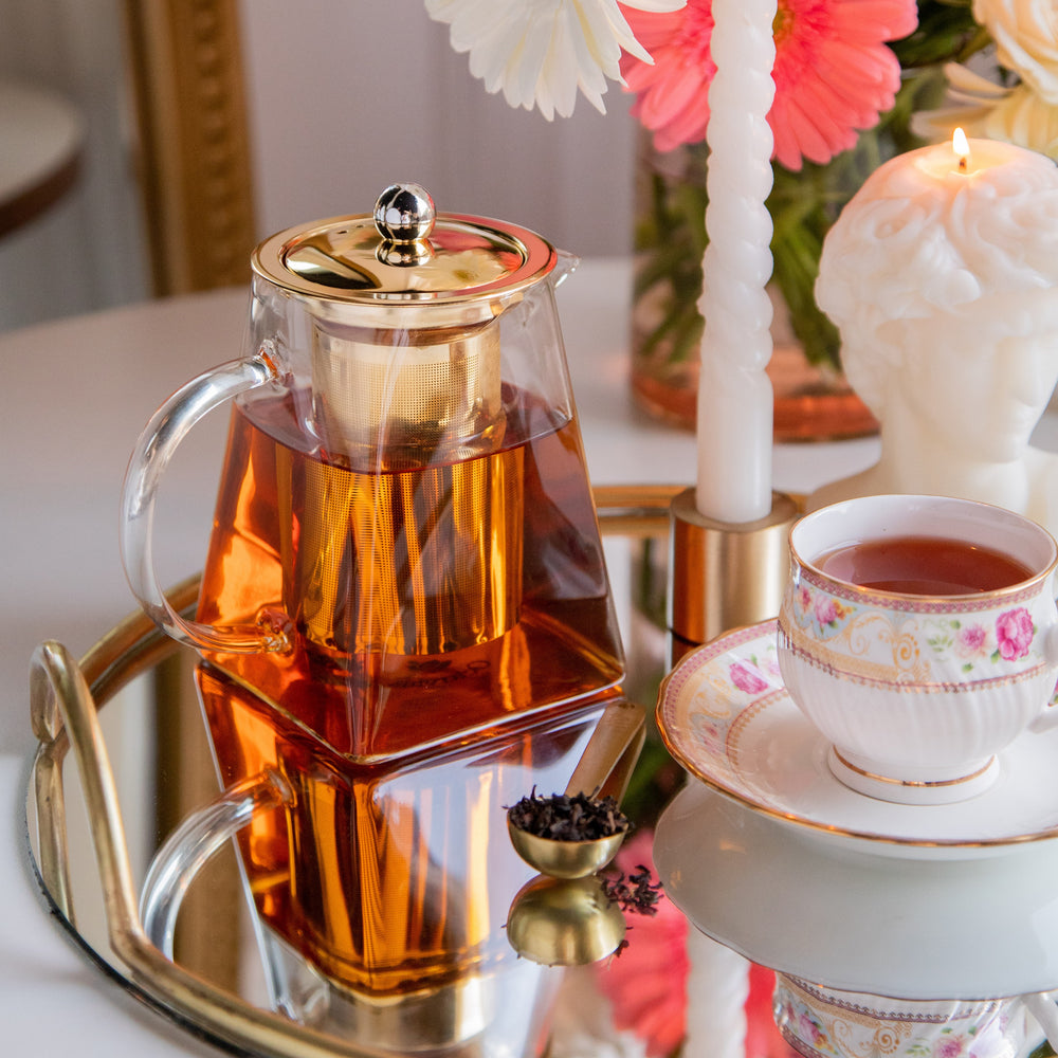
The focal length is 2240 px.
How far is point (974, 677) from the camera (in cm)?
55.3
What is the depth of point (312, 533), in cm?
62.0
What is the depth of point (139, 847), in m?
0.600
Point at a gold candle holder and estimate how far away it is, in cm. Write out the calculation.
Pixel: (724, 571)
Opposite edges: (671, 660), (779, 493)
Apparent size = √((779 - 671)² + (660 - 493)²) = 199 px
Real size ≈ 6.0 cm
Distance = focal length · real size / apparent size = 2240 · 6.0 / 199 = 67.5 cm
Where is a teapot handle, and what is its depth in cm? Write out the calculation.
Pixel: (146, 497)
Opposite edges: (180, 641), (193, 379)
Apparent size = √((193 - 180)² + (641 - 379)²) = 262 px
Real size ≈ 7.3 cm
Distance = focal length · real size / apparent size = 2240 · 7.3 / 262 = 62.4 cm
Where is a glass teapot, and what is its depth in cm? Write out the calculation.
Pixel: (396, 489)
Opposite edges: (383, 193), (404, 751)
Apparent size = √((404 - 383)² + (751 - 193)²) = 558 px
Real size ≈ 15.5 cm
Distance = focal length · real size / apparent size = 2240 · 15.5 / 558 = 62.2 cm
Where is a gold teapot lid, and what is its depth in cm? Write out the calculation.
Pixel: (406, 260)
Opposite edges: (252, 258), (554, 262)
Apparent size = √((554 - 252)² + (262 - 258)²) = 302 px
Real size ≈ 8.2 cm
Distance = focal length · real size / apparent size = 2240 · 8.2 / 302 = 60.8 cm
